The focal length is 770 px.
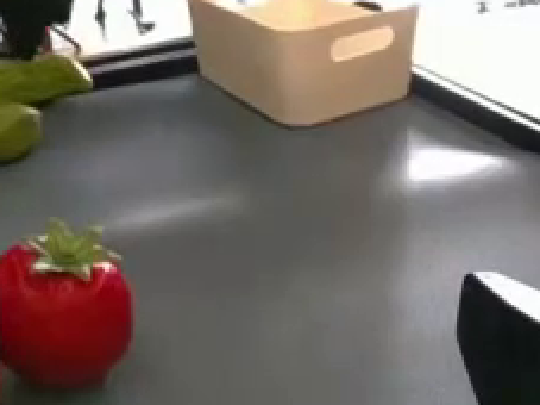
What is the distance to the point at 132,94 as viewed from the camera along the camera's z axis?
738mm

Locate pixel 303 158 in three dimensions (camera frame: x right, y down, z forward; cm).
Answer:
(2.2, -3.2, 56.9)

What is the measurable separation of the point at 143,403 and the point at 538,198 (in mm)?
276

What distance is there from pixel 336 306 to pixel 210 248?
9.3cm

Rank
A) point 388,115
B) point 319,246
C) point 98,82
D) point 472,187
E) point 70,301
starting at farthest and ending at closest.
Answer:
point 98,82 → point 388,115 → point 472,187 → point 319,246 → point 70,301

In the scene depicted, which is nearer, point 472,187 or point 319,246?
point 319,246

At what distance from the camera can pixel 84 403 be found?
0.34 m

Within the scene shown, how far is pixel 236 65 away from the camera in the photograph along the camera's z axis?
0.66 m

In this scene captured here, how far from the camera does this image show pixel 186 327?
15.41 inches

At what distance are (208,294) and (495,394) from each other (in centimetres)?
32.2

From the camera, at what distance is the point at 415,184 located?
51.6cm

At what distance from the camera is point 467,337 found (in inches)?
4.34

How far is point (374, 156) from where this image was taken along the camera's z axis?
1.850 ft

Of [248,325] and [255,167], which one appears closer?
[248,325]

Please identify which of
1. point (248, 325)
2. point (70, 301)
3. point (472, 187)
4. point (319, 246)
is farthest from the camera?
point (472, 187)

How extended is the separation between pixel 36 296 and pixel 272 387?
113 millimetres

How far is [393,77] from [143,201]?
0.772 ft

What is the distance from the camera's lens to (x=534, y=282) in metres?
0.41

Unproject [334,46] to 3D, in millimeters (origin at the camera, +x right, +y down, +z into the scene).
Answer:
(46, -117, 591)

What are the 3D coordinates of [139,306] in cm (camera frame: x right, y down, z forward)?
(-7.1, 5.5, 41.2)

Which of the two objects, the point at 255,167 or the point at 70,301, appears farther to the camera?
the point at 255,167

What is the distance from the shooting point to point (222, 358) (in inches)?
14.50

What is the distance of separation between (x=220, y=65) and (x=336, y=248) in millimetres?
293
